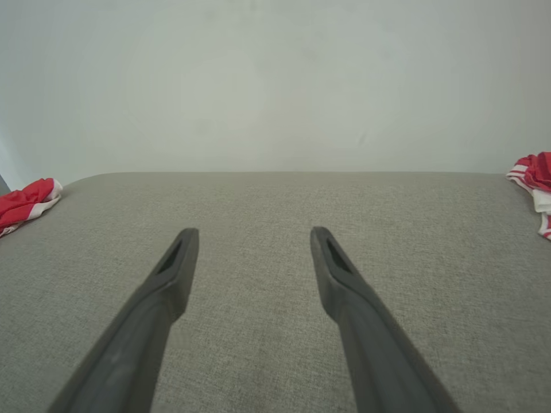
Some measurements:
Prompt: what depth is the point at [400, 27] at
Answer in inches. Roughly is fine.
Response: The depth is 17in.

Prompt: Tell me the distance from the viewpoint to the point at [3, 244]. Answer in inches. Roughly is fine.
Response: 14in.

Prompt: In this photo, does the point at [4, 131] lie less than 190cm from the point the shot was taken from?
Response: yes

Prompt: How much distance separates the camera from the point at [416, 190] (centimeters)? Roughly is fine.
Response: The point at [416, 190] sits about 33cm away.

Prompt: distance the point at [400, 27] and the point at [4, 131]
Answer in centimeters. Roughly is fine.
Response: Roughly 113cm in a straight line.

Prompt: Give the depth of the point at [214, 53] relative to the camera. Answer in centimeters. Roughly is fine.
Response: About 53cm from the camera.

